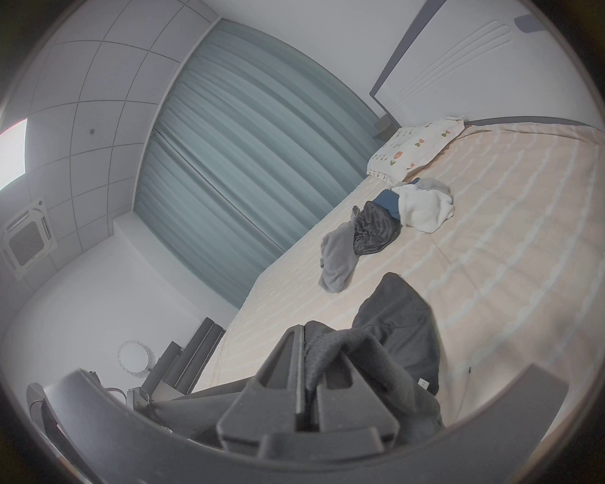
In this image, which is closer: the spot at x=278, y=158 or the spot at x=177, y=236? Format: JSON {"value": "spot at x=278, y=158"}
How far is the spot at x=213, y=318 located from the spot at x=397, y=337, in meters? Format: JSON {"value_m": 2.86}
I'd like to know the distance between the spot at x=177, y=236 and the spot at x=278, y=158. [meters] Format: JSON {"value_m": 2.01}
Between the spot at x=156, y=190 and the spot at x=270, y=270, how far is it, in meters? Format: JSON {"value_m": 2.19}
